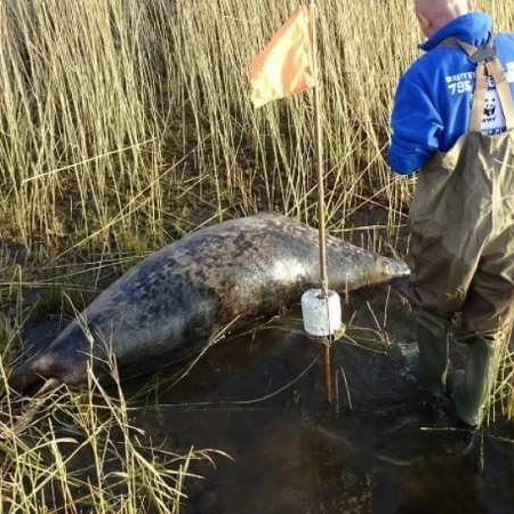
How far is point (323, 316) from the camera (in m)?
3.014
